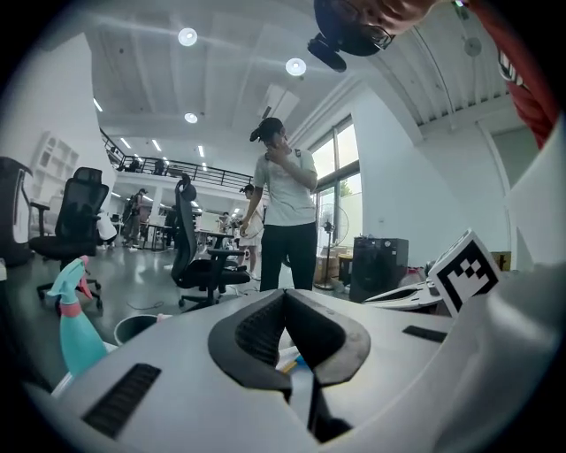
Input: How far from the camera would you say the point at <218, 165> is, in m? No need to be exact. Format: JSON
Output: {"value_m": 6.3}
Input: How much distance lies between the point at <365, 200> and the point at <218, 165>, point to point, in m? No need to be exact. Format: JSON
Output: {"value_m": 6.9}
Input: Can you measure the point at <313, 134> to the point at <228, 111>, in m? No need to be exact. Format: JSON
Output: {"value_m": 3.8}
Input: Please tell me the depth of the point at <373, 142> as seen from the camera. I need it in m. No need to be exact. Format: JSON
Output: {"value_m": 2.3}
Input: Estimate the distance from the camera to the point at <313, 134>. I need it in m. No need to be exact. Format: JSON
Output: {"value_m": 4.6}
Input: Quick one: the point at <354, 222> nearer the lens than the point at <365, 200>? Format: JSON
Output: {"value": false}
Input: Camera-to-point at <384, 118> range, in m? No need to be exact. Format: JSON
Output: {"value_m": 2.0}
